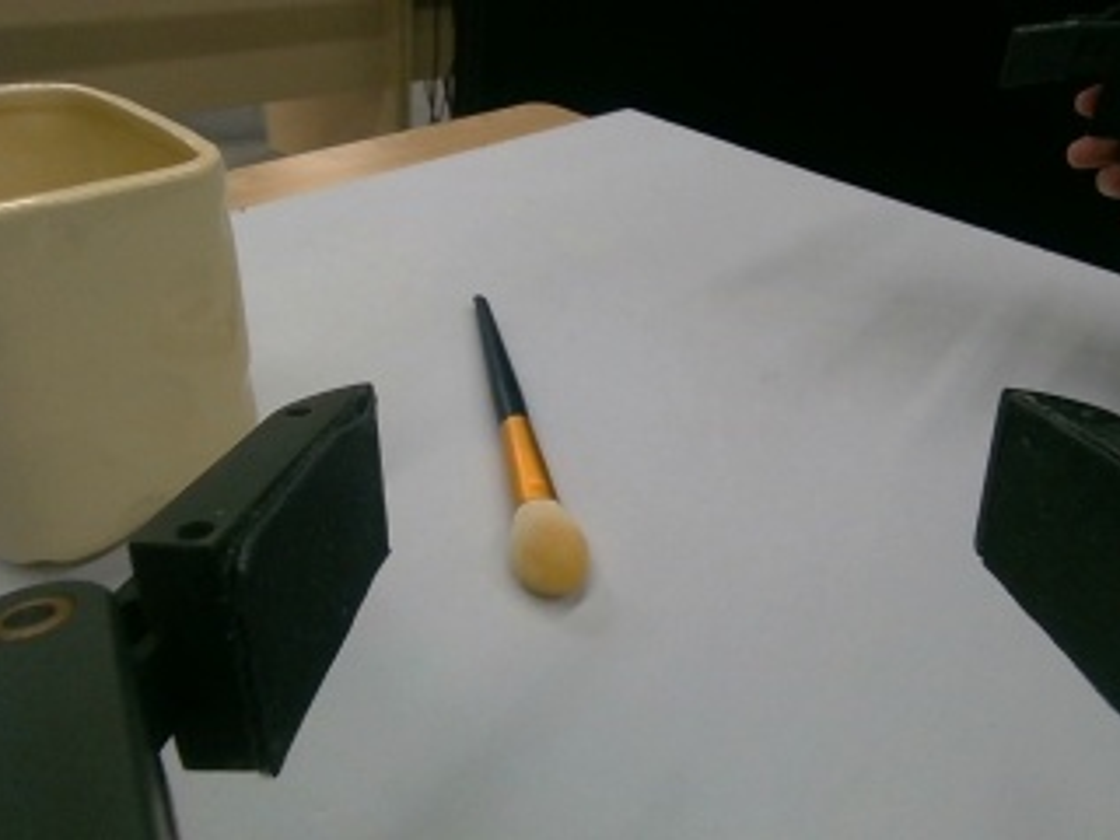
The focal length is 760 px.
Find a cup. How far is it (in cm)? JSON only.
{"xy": [57, 348], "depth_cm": 18.3}
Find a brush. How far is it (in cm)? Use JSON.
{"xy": [551, 551], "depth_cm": 23.9}
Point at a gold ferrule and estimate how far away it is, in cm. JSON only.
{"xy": [519, 446], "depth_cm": 28.3}
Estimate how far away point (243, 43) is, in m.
1.548
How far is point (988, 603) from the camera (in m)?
0.270
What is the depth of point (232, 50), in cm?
153.6
